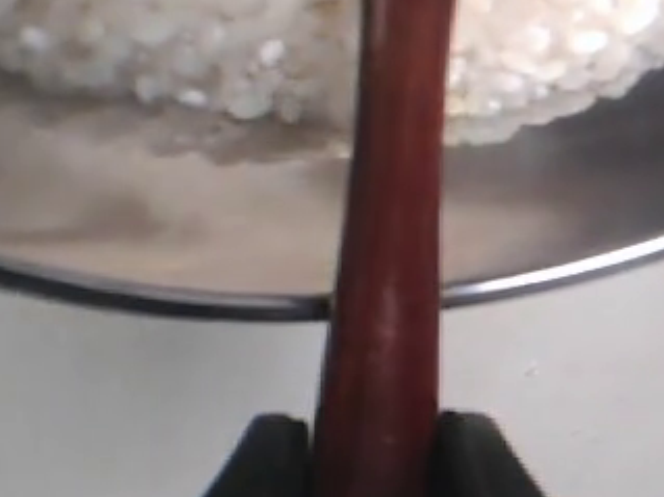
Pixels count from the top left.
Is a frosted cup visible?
Nope

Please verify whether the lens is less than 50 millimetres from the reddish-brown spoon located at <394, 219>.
Nope

